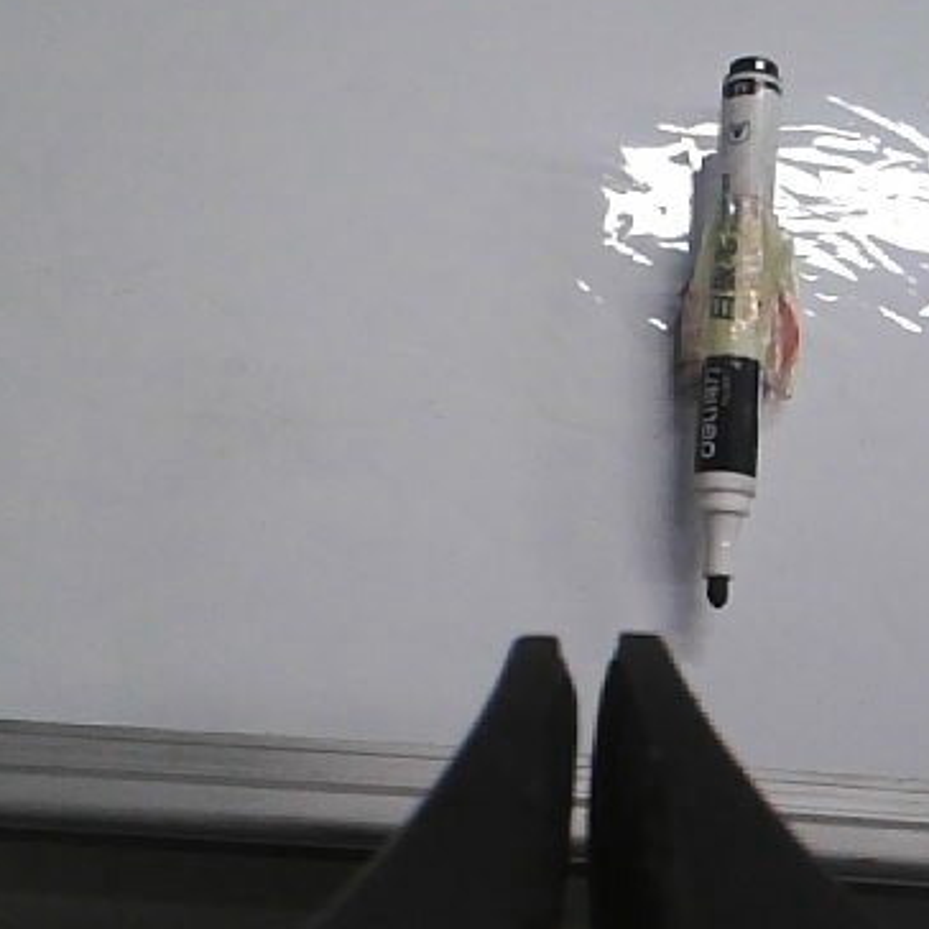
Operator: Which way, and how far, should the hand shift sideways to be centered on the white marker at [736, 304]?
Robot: 1.5 inches to the right
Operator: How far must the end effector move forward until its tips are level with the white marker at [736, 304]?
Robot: 7.5 inches
